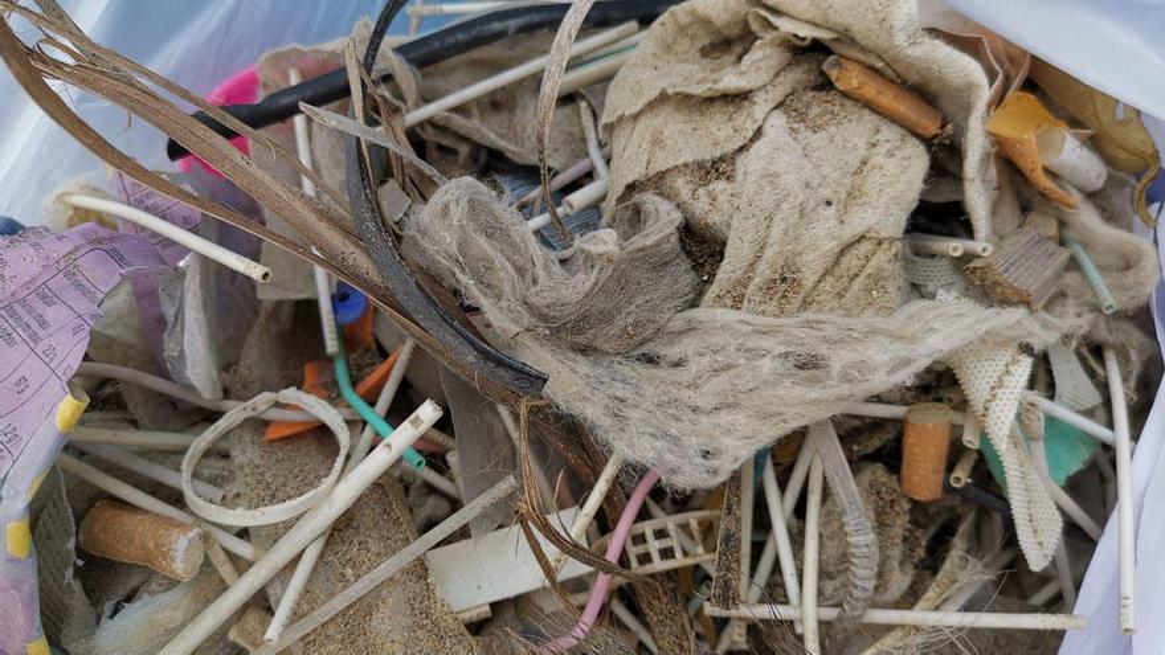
Question: The teal plastic piece @ (368, 409) — depth? A rough figure will do.
Answer: 9 inches

Question: The spot at pixel (624, 389) — depth? A rough figure will do.
Answer: 7 inches

Question: The cigarette butt @ (883, 97) — depth? A rough figure will do.
Answer: 8 inches

Question: The sandy cloth @ (681, 348) — depth? A rough figure will do.
Answer: 8 inches

